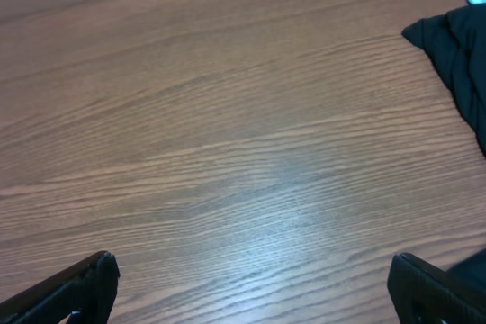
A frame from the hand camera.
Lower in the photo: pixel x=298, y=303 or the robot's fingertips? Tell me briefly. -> In the photo, pixel x=298, y=303 appears lower than the robot's fingertips.
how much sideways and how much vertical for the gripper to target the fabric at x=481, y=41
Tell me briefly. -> Shift it 27.3cm to the right and 5.7cm up.
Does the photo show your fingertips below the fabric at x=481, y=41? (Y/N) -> Y.
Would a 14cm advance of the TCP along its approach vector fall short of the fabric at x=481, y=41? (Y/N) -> Y.
